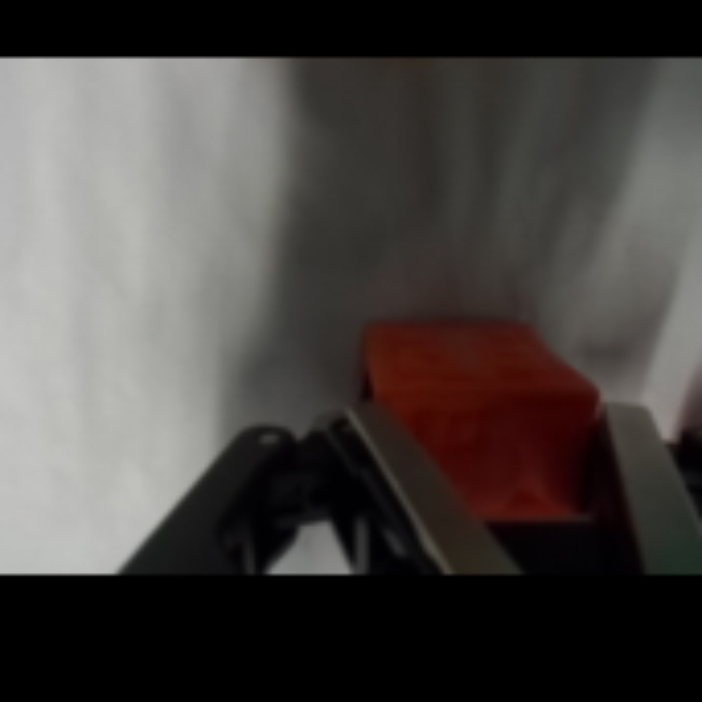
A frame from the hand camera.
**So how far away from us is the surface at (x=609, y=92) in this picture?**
About 143 mm

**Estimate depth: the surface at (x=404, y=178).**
About 151 mm

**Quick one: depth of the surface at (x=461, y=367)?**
About 128 mm

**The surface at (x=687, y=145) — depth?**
About 149 mm

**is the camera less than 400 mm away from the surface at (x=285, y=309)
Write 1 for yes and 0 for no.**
1

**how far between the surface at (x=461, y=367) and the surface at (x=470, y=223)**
About 54 mm

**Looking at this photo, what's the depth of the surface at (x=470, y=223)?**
About 156 mm

